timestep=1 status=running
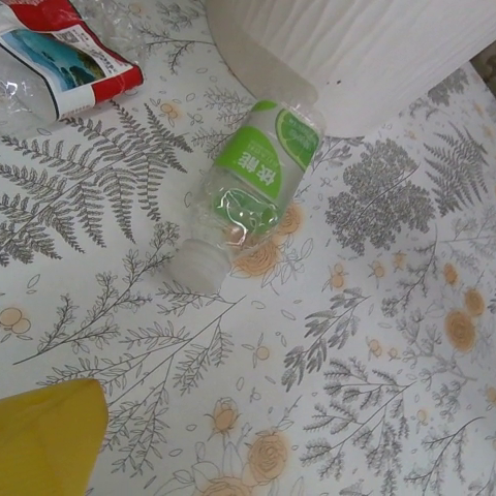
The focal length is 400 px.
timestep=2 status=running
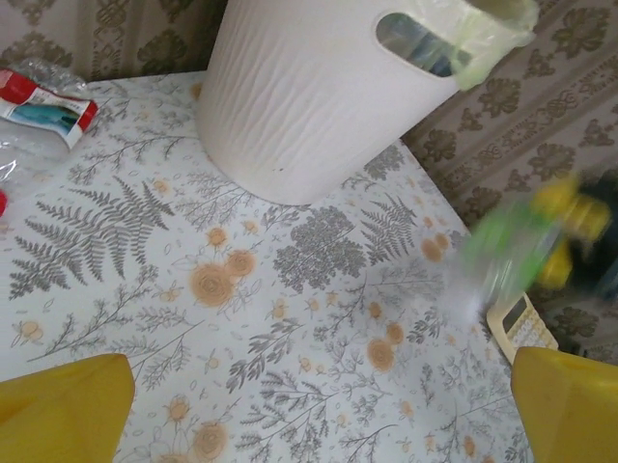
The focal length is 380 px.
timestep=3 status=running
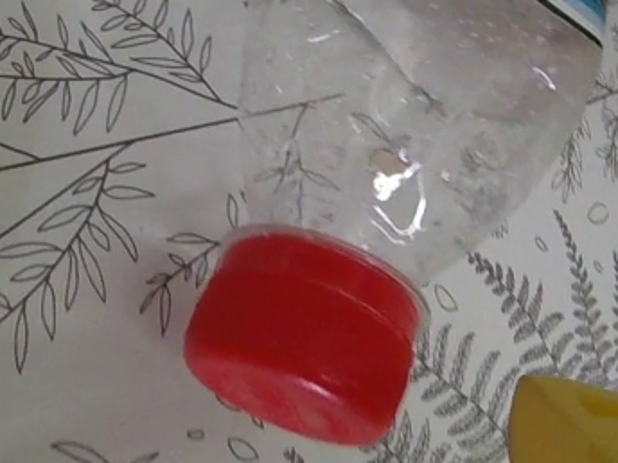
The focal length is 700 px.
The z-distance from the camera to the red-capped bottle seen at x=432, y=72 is 11.9 centimeters.
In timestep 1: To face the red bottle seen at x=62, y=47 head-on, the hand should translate 14.7 centimeters left and 7.6 centimeters up.
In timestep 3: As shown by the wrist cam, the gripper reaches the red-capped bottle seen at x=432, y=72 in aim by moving up.
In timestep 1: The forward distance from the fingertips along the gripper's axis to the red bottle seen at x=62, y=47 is 20.4 centimeters.
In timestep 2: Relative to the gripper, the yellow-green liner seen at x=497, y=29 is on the right.
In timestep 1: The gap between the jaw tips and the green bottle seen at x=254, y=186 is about 17.9 centimeters.
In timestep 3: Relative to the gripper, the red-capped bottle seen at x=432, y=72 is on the right.
